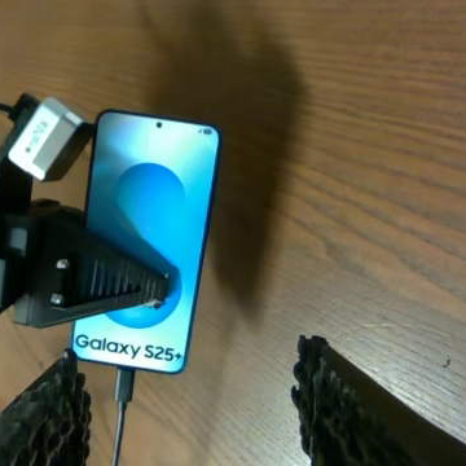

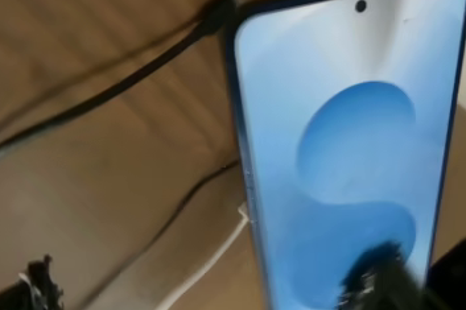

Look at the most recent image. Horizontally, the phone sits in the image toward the right.
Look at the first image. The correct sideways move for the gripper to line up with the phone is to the left.
